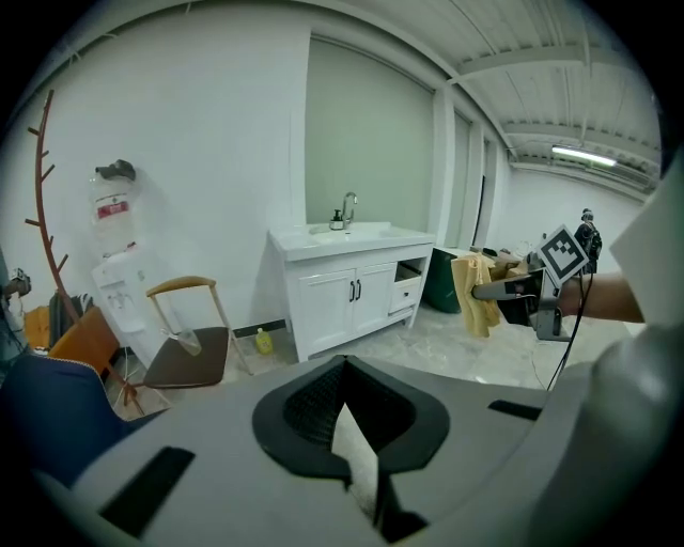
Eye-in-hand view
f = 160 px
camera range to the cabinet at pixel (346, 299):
0.869 m
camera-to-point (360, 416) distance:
0.084 m
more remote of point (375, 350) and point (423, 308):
point (423, 308)
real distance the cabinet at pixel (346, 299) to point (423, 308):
1.159 m
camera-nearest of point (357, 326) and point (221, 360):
point (221, 360)
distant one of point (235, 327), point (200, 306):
point (235, 327)
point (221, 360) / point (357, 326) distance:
0.759 m
